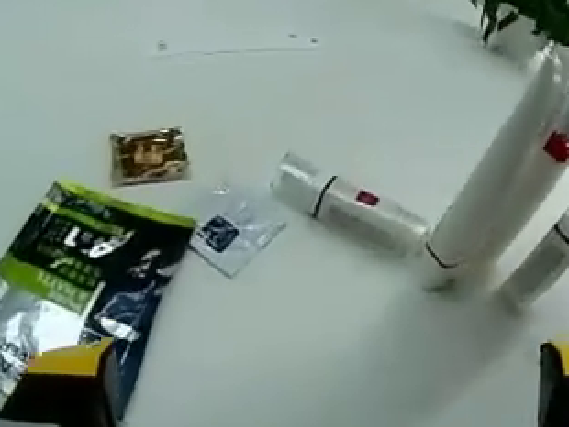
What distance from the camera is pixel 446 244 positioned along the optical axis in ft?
0.762

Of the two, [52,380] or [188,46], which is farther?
[188,46]

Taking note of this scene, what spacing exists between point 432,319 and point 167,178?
0.222 meters

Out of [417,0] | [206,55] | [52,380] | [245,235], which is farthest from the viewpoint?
[417,0]

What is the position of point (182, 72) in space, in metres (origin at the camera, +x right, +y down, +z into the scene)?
(-0.119, -0.157, 0.410)

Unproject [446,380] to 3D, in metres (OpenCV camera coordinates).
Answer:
(0.100, 0.110, 0.217)

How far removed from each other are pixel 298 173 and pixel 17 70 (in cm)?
36.1

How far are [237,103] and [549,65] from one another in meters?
0.304

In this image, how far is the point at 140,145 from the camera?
312 mm

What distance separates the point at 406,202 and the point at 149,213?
214 mm

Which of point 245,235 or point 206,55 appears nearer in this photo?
point 245,235

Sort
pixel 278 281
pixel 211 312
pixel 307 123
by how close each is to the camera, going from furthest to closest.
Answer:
pixel 307 123
pixel 278 281
pixel 211 312

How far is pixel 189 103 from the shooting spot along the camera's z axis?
370 millimetres

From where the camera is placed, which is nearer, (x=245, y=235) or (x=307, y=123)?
(x=245, y=235)

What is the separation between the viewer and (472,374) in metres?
0.221

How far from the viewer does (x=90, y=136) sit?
309 millimetres

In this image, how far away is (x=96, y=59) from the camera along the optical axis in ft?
1.304

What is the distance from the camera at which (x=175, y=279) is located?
238 millimetres

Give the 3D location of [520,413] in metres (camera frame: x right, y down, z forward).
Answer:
(0.152, 0.141, 0.200)

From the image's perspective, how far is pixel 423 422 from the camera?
19.6cm

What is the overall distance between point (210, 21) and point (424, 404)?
1.834 ft

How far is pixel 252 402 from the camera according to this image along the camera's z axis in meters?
0.193

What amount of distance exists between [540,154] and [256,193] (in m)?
0.209
